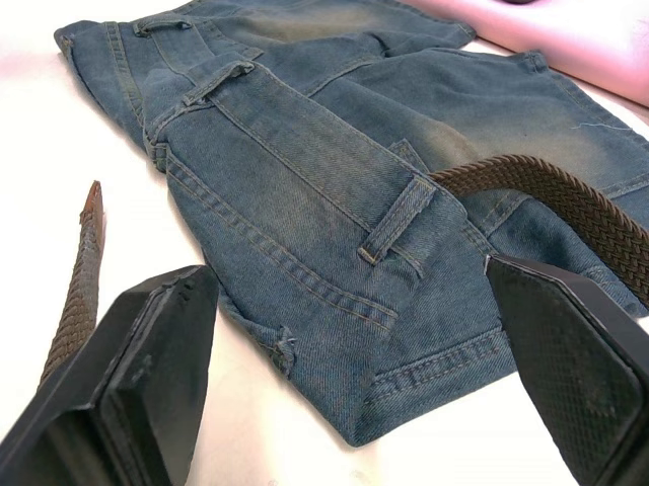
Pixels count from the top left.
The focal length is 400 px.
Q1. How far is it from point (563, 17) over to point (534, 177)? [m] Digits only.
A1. 0.286

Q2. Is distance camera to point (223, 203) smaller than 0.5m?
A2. yes

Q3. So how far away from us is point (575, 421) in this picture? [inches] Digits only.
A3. 2.7

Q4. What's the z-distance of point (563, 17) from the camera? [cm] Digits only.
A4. 38.1

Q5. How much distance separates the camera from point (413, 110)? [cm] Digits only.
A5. 27.9

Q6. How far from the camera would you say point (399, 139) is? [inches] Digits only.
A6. 10.2

